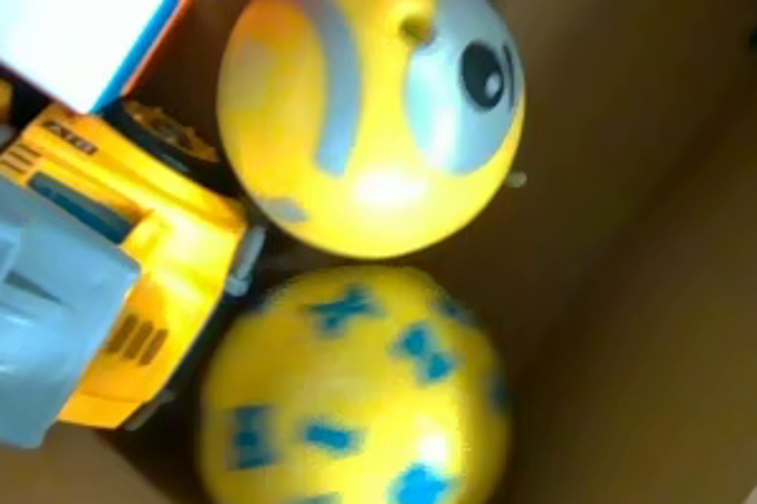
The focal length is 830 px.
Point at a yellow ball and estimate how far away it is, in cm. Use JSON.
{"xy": [355, 409], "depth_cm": 15.1}
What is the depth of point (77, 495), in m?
0.15
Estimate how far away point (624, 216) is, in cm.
20.9
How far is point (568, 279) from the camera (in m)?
0.21
